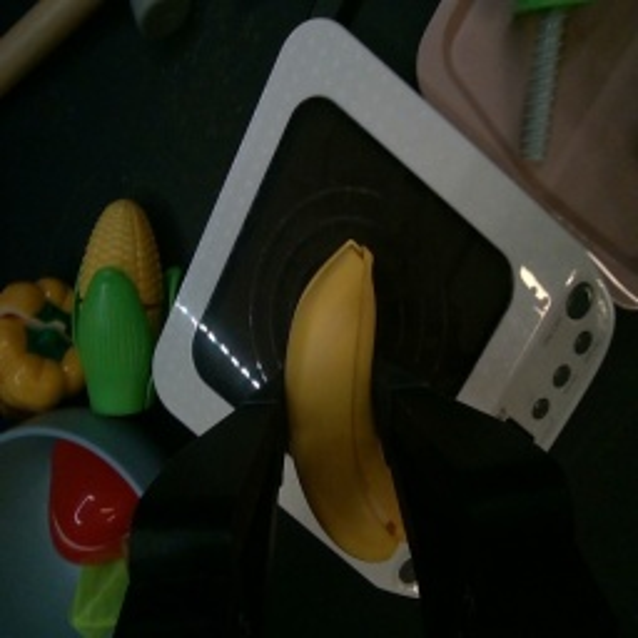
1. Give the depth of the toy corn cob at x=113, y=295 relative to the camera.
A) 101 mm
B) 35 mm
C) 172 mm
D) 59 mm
C) 172 mm
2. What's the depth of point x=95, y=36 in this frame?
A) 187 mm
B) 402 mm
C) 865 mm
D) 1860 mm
A) 187 mm
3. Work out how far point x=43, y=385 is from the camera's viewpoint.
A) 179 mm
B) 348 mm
A) 179 mm
